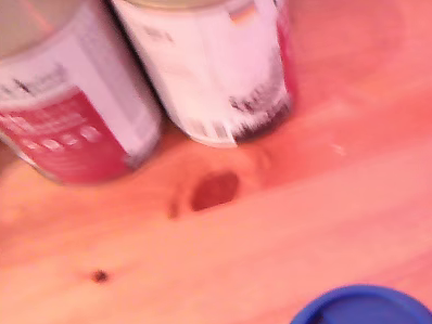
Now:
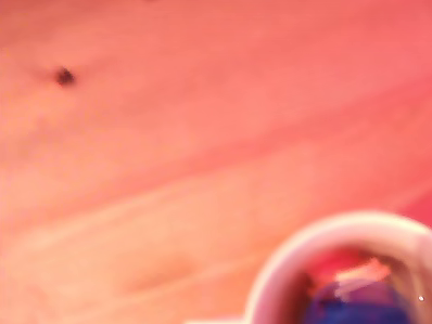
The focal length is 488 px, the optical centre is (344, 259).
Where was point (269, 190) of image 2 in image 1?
out of view
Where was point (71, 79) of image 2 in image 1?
[105, 278]
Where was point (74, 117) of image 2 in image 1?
[104, 306]
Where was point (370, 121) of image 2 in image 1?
hidden
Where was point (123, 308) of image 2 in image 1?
out of view
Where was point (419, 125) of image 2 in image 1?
hidden
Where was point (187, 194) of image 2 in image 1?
out of view
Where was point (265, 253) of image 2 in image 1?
out of view
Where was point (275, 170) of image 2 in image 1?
out of view
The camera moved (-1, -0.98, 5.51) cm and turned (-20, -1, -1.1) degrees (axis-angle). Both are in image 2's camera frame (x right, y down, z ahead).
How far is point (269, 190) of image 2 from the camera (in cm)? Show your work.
Match in image 1: out of view, so can't triangulate
Depth by eye ≈ 23.6 cm
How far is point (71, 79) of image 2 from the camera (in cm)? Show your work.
Match in image 1: (105, 278)
Lens distortion: small
Corrected for the turn = (105, 278) rotated by (20, 1, 1.1) degrees = (105, 98)
Parallax in x = 105 − 71 = 34 px
Pixels from centre = 105 − 344 = -239 px
Depth = (focal length × move right − pixels from centre × move ahead) ÷ parallax = (488 × (-1) − (-239) × 5.51) ÷ 34 = (-488 − (-1316.89)) ÷ 34 = 828.89 ÷ 34 = 24.4 cm
